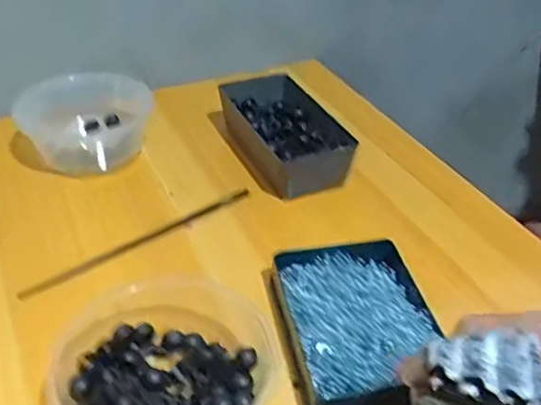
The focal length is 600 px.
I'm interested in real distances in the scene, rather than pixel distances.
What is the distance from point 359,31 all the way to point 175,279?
2.659 feet

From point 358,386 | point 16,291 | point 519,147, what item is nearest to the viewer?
point 358,386

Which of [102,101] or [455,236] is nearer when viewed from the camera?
[455,236]

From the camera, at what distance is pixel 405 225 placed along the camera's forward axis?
0.587 metres

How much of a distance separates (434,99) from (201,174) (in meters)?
0.709

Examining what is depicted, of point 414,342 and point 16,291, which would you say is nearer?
point 414,342

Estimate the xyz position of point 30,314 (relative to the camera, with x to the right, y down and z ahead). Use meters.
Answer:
(-0.196, 0.091, 0.485)

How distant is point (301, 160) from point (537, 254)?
9.19 inches

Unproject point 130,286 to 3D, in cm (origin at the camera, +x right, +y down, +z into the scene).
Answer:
(-12.0, 7.2, 51.0)

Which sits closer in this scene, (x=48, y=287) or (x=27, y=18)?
(x=48, y=287)

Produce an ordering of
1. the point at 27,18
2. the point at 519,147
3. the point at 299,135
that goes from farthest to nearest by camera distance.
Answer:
the point at 519,147, the point at 27,18, the point at 299,135

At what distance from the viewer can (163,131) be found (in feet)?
2.374

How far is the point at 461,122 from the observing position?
48.20 inches

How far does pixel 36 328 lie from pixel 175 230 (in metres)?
0.155

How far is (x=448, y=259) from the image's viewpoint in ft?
1.762

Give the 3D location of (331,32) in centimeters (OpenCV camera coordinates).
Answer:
(12.3, -34.7, 121.9)

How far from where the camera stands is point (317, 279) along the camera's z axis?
1.597 ft

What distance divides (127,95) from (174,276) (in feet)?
0.867

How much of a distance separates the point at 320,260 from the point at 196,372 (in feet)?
0.466

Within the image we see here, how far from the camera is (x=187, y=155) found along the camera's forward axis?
68.3 centimetres

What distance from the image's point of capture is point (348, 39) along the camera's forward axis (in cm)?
119.7

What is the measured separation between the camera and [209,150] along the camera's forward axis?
68.9cm

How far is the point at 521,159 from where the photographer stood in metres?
1.228
